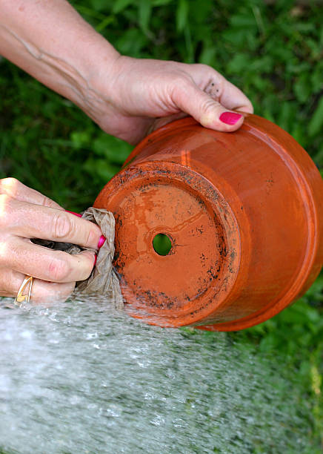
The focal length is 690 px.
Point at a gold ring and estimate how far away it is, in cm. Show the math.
Pixel: (21, 289)
Opposite edges: (18, 305), (30, 276)
Apparent span = sqrt((30 - 18)^2 + (305 - 276)^2) = 31 px
Actual span: about 2.2 cm
Depth = focal length * actual span / apparent span = 690 * 2.2 / 31 = 49.0 cm
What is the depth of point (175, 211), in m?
0.50
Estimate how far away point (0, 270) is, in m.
0.50
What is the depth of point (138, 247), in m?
0.51
